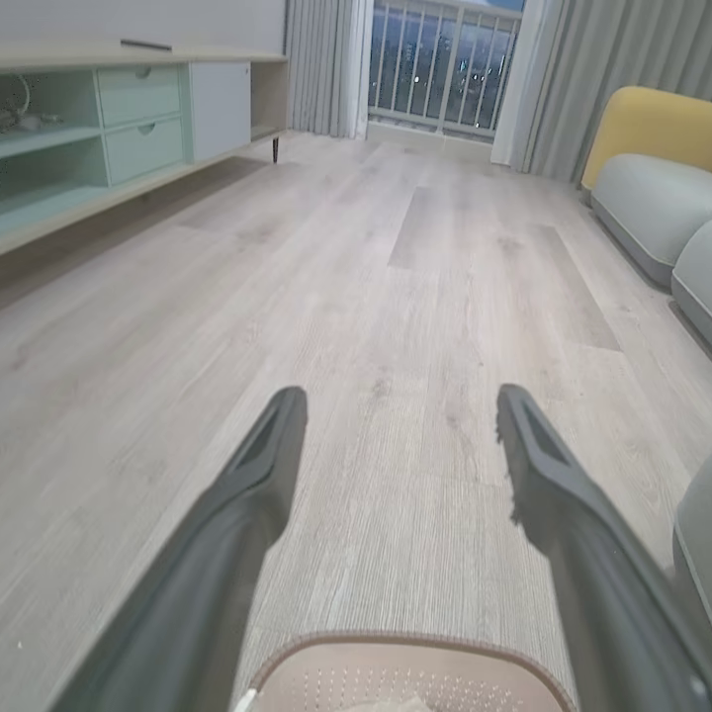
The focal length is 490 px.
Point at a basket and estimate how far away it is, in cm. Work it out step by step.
Pixel: (347, 670)
Endpoints: (257, 672), (546, 672)
Size in pixels = 546 − 257 = 289 px
Actual size ≈ 26.4 cm
Depth = focal length × actual size ÷ size in pixels = 490 × 26.4 ÷ 289 = 44.8 cm
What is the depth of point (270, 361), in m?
1.053
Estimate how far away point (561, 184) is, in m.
3.300
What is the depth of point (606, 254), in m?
2.118
